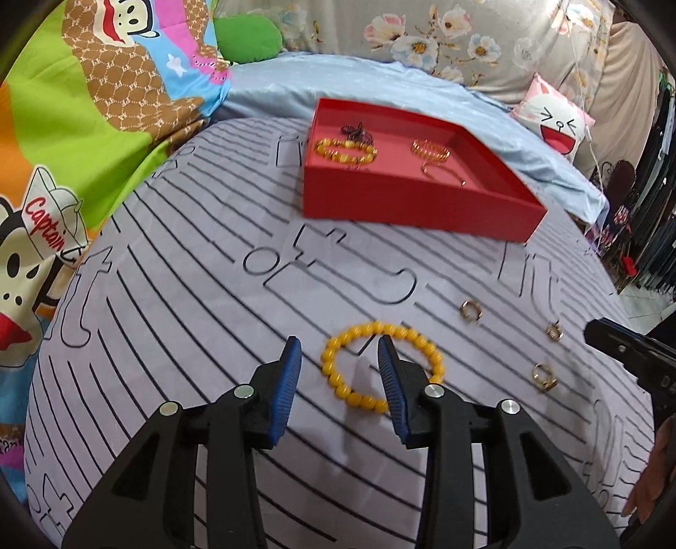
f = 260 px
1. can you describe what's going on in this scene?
a gripper is reaching over a bed or padded surface with some jewelry laid out on it, including a yellow beaded bracelet and a few rings. behind them is a red tray holding more jewelry, with colorful fabric and pillows around. there's also part of a hand and a black tool at the right edge.
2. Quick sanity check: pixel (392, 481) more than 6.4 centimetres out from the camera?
Yes
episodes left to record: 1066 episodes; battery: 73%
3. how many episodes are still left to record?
there are 1066 episodes left to record.
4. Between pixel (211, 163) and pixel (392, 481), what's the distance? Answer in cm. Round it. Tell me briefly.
~33 centimetres
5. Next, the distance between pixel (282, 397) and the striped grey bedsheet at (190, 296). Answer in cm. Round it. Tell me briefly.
The distance is about 11 centimetres.
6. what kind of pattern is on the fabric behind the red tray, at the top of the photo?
it has a floral print with pale flowers.
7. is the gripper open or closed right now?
it's open, with a clear gap between the two jaws.
